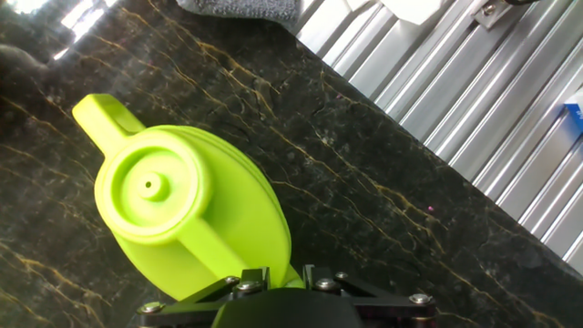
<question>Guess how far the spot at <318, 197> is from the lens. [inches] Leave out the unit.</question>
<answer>18.7</answer>
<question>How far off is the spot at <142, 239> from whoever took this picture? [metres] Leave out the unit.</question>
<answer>0.282</answer>
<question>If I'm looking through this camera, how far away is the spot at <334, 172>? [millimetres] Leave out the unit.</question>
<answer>476</answer>
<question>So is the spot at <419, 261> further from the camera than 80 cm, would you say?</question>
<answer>no</answer>
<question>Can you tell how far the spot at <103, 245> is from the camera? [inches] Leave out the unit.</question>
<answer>17.4</answer>
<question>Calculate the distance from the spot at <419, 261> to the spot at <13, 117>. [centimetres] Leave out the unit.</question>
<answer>47.5</answer>
